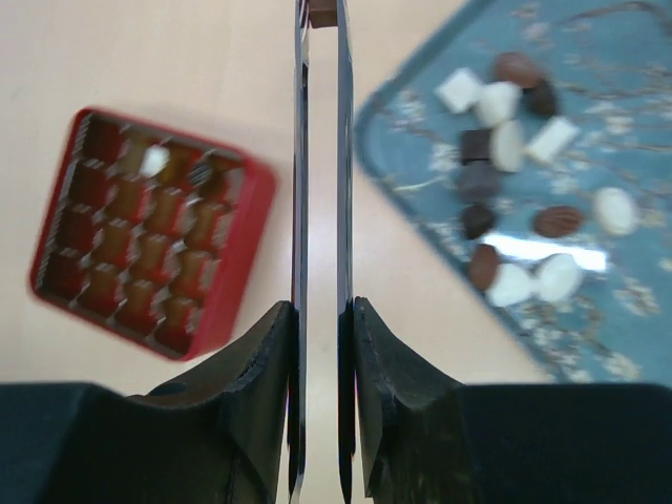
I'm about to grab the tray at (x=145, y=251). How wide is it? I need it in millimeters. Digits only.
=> 191
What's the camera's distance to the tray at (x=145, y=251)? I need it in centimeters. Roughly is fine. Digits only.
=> 39
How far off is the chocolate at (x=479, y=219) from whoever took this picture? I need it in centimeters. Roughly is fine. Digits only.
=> 31
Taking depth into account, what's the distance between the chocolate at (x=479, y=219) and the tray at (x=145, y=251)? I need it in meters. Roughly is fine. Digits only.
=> 0.30
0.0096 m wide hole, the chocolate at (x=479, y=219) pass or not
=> Nope
